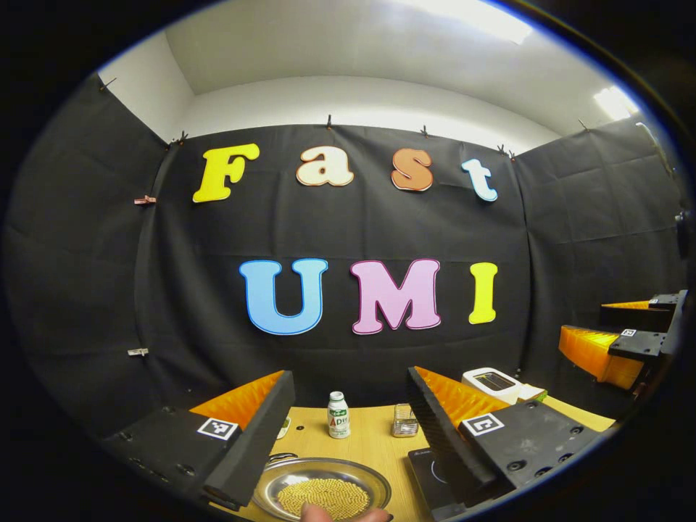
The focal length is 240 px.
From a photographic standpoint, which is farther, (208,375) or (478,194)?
(478,194)

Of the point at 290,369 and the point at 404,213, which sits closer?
the point at 290,369

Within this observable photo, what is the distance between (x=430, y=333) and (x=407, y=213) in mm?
542

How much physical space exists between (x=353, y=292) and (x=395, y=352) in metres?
0.314

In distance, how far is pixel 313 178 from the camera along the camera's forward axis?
2.790ft

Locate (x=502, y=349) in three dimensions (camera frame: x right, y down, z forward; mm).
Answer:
(696, 444, 806)

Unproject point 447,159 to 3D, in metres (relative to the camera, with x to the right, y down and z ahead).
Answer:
(0.476, -0.554, 0.938)

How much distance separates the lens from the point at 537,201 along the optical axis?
888 mm

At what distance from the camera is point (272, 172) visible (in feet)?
2.756

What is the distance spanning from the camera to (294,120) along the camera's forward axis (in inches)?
35.62

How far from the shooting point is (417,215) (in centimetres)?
88.0

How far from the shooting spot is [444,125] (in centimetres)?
101.2

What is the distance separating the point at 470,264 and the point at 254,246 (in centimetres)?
85.3

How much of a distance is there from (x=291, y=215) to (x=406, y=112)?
0.906 metres

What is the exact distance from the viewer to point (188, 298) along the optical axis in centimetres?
72.6

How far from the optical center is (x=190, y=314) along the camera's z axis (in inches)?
28.18

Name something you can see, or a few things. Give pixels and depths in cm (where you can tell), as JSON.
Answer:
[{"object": "small bottle", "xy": [338, 415], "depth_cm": 47.6}, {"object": "pot", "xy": [322, 495]}, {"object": "table", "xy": [368, 442]}, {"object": "clear cup", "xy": [404, 420]}, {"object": "cooktop", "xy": [428, 475]}]
